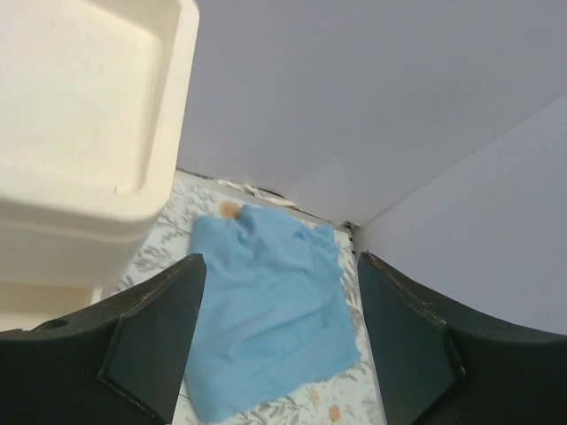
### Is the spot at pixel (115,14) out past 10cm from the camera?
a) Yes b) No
a)

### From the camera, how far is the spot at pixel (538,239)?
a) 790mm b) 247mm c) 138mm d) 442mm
d)

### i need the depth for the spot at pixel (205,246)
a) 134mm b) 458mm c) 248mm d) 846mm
b)

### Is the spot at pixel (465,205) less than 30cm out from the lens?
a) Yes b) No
b)

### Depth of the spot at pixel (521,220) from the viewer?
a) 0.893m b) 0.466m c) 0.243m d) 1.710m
b)

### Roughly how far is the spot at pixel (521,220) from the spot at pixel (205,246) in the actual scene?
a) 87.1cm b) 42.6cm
b)

